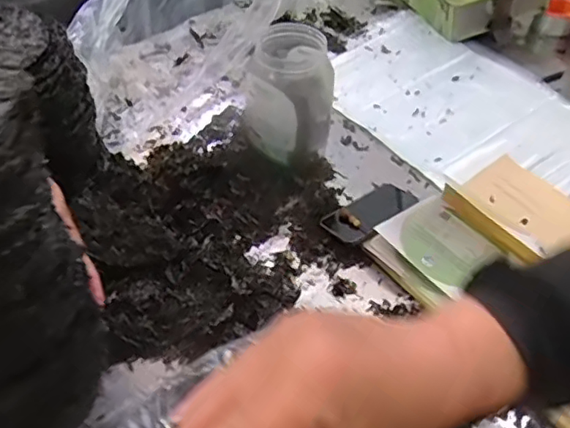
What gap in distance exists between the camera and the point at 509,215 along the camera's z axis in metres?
0.936

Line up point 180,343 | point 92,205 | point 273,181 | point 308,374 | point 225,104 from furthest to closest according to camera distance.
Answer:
point 225,104, point 273,181, point 92,205, point 180,343, point 308,374

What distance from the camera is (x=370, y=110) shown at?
1.126 metres

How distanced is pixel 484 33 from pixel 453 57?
13.2cm

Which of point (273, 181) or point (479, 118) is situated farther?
point (479, 118)

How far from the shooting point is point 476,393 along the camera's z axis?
0.823ft

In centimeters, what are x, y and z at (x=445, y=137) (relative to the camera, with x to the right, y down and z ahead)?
(30.0, -14.3, 109.1)

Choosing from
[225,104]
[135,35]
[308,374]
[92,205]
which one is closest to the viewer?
[308,374]

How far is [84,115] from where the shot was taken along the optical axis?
86.3cm

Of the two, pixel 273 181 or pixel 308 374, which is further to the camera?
pixel 273 181

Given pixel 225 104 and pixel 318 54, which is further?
pixel 225 104

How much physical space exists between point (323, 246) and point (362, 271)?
0.072 m

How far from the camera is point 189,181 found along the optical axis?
0.930 m

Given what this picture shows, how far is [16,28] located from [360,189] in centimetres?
57.4

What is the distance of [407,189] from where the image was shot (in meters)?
0.989

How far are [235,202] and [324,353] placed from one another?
70.8 centimetres

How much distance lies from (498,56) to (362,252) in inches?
25.27

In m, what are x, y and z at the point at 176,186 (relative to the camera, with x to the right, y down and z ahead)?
(-0.170, -0.042, 0.914)

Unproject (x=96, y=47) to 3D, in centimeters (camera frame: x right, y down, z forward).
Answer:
(-35.0, -30.8, 108.8)

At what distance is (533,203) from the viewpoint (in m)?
0.934

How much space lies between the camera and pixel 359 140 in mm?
1069

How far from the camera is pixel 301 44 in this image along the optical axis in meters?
0.917

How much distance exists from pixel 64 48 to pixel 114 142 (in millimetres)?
228
